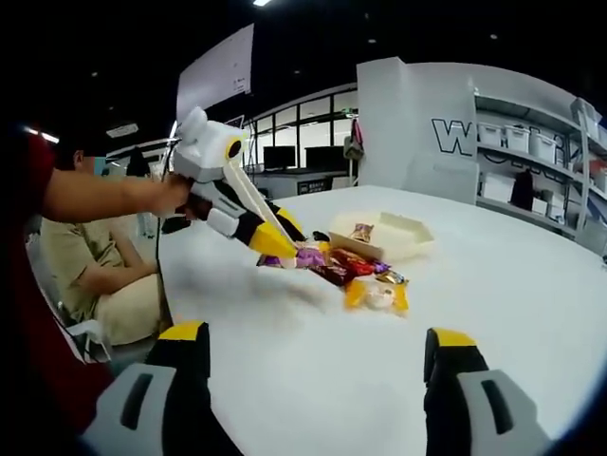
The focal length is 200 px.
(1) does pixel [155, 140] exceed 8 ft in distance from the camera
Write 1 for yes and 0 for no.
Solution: 1
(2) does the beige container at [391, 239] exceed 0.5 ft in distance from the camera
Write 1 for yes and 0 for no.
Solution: 1
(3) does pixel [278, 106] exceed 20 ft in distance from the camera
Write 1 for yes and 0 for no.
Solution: 0
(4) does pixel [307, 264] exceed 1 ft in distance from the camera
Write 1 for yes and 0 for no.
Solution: 0
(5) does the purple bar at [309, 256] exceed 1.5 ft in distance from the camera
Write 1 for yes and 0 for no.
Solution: 0
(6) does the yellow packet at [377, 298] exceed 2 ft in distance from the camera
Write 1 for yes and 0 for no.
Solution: 0
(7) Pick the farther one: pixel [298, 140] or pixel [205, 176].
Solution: Pixel [298, 140].
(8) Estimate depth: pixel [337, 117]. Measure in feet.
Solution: Roughly 11.0 ft.
